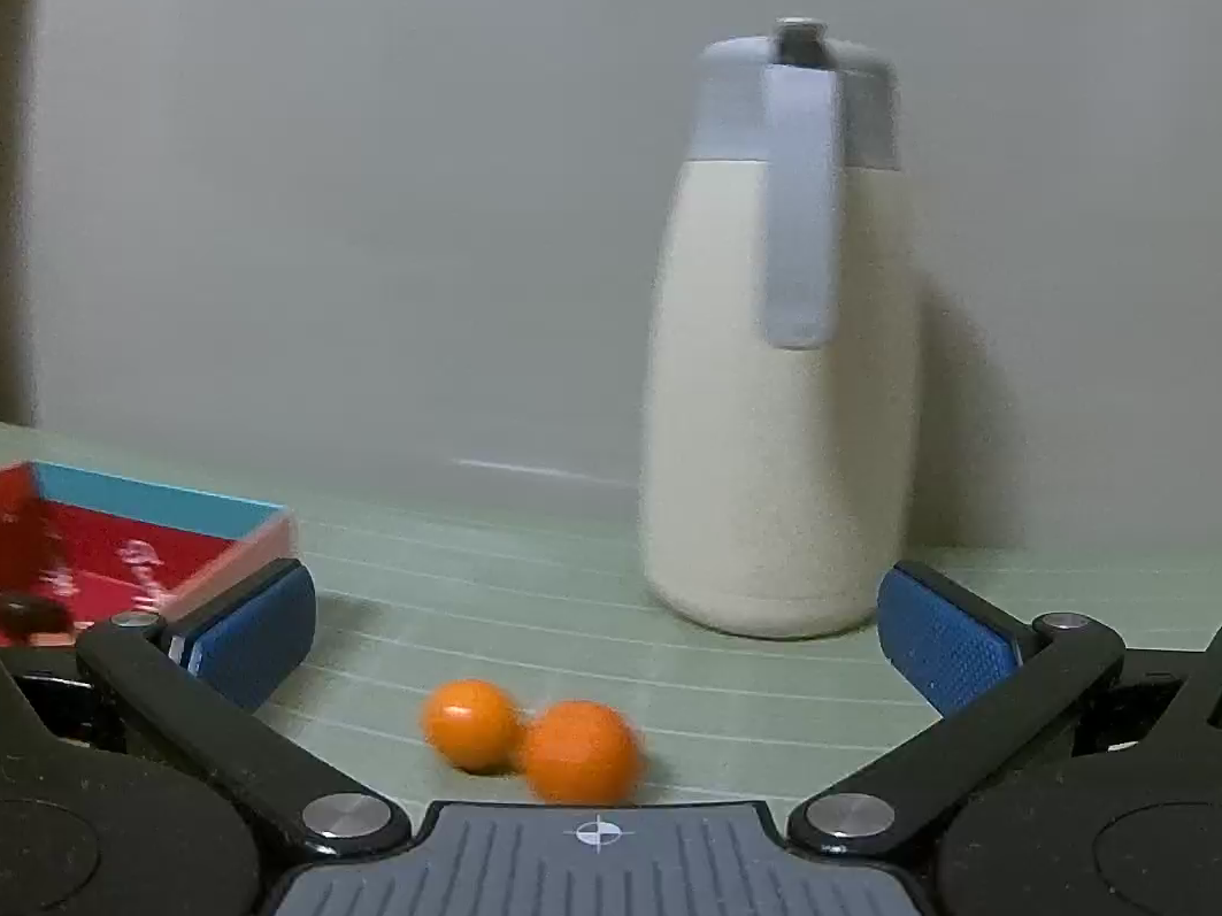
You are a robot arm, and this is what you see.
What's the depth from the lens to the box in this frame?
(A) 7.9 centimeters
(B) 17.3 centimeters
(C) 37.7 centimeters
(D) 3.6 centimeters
(C) 37.7 centimeters

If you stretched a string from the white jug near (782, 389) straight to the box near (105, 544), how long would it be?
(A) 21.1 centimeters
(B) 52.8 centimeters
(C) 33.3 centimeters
(C) 33.3 centimeters

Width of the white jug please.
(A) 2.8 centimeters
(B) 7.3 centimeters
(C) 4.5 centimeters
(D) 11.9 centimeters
(D) 11.9 centimeters

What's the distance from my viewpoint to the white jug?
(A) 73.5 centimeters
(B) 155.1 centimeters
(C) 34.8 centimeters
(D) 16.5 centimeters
(C) 34.8 centimeters

